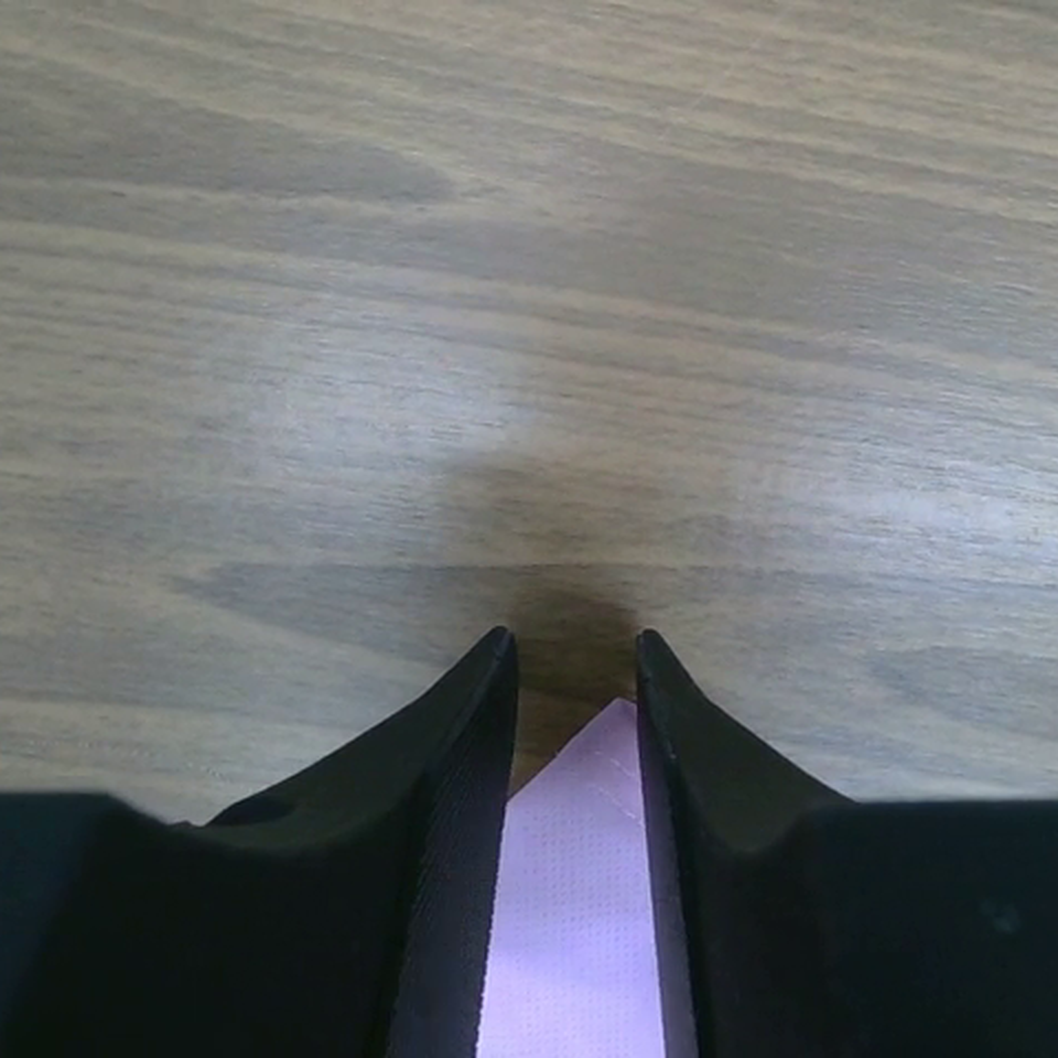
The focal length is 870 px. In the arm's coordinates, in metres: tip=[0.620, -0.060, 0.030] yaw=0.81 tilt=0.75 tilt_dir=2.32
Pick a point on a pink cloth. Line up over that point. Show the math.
Pink cloth: pixel (569, 979)
Spot straight below the gripper: (570, 642)
Gap right in the image ≈ -0.002 m
Gap up in the image ≈ -0.066 m
Image right, in the arm's axes = (cos(yaw), sin(yaw)) = (cos(0.81), sin(0.81)) = (0.689, 0.724)
Image up, in the arm's axes = (-sin(yaw), cos(yaw)) = (-0.724, 0.689)
Move = gap right × image right + gap up × image up = -0.002 × (0.689, 0.724) + (-0.066) × (-0.724, 0.689) = (0.046, -0.047) m
Goal = tip + move = (0.620, -0.060) + (0.046, -0.047) = (0.666, -0.107) m
Distance to move = √(0.046² + (-0.047)²) = 0.066 m
Lined up before the move (within 0.02 m)? 0.066 ≥ 0.02, so no
